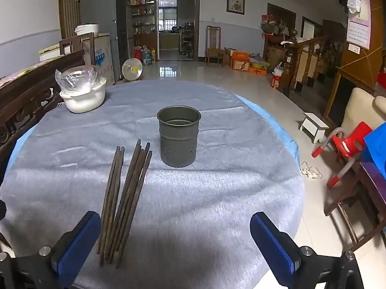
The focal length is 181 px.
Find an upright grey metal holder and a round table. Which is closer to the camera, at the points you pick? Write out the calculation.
Upright grey metal holder: pixel (178, 137), depth ≈ 32.0 cm
Round table: pixel (200, 216), depth ≈ 28.1 cm
Comparison: 28.1 < 32.0
Closer to the camera: round table
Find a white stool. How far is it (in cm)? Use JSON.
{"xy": [314, 126], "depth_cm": 146.2}
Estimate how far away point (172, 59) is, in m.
4.322
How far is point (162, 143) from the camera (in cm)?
35.0
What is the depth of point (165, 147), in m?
0.348
